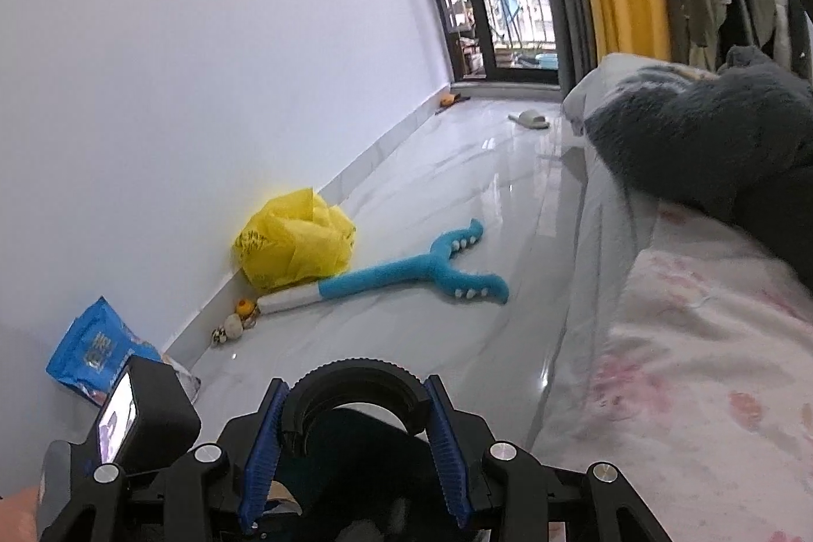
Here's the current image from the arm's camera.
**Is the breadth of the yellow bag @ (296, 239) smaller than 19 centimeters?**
no

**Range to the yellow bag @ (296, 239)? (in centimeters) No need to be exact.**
89

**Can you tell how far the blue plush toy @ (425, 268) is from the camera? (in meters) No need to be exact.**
0.85

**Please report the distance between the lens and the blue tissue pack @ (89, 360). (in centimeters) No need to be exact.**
59

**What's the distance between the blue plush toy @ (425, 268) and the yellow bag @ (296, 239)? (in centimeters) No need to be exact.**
33

